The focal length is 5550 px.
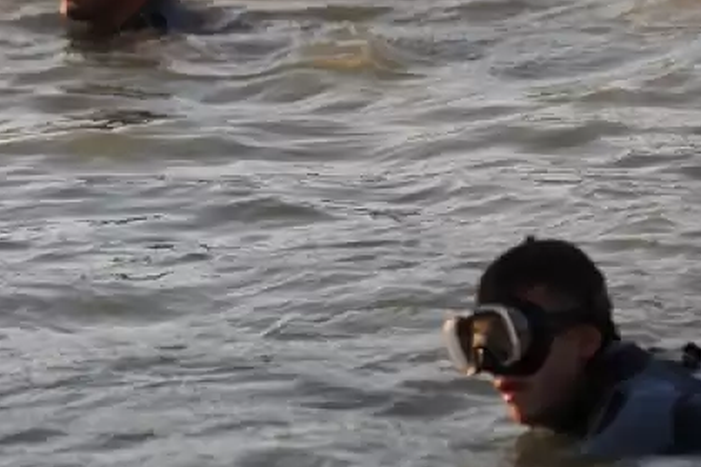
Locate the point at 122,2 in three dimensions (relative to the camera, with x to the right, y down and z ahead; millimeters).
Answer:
(-965, -980, 23509)

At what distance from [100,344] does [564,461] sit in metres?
2.44

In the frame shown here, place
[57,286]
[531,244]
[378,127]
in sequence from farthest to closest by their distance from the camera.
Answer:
[378,127] > [57,286] > [531,244]

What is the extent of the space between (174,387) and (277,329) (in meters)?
0.99

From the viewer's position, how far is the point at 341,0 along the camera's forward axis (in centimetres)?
2480

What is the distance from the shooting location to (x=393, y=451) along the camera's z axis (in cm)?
1371

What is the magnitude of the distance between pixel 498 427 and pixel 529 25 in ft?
30.4

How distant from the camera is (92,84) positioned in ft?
72.5

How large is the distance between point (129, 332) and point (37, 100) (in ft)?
19.7

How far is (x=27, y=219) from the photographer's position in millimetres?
18111

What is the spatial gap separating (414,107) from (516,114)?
0.60 metres

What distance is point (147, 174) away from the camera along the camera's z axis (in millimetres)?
19162

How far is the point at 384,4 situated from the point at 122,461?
11069 millimetres

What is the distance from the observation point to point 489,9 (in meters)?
23.9

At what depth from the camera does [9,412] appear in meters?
14.3

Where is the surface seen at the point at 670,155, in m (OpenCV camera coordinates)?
(1.09, -0.26, 18.89)

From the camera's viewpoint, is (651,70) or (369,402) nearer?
(369,402)

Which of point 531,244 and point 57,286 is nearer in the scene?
point 531,244

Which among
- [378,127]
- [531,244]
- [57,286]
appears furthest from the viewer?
[378,127]

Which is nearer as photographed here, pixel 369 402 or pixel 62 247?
pixel 369 402

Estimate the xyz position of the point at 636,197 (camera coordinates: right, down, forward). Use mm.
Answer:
(925, -116, 17955)

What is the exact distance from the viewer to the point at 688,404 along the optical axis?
13270mm

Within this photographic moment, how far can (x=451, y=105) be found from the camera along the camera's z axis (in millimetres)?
20692
